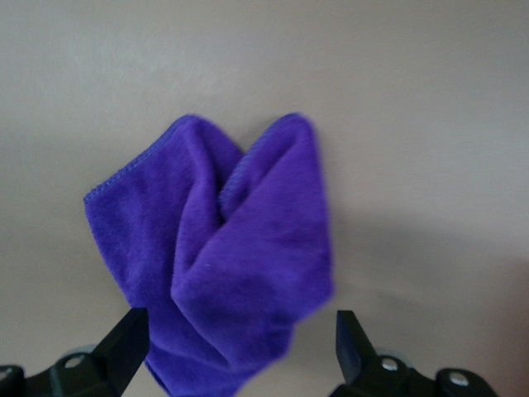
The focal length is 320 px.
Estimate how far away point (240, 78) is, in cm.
20.2
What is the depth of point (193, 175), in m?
0.204
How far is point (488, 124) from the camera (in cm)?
20.2
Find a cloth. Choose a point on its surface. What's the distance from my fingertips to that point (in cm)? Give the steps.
Where the fingertips would meet: at (245, 316), depth ≈ 16.4 cm
Cloth: at (210, 231), depth ≈ 18.3 cm
Ahead = object depth − fingertip depth = 18.3 − 16.4 = 1.9 cm
Right of the fingertips ≈ -2.1 cm
Down from the fingertips ≈ -4.1 cm
Total distance = √(ahead² + right² + down²) = √(1.9² + (-2.1)² + (-4.1)²) = 5.0 cm
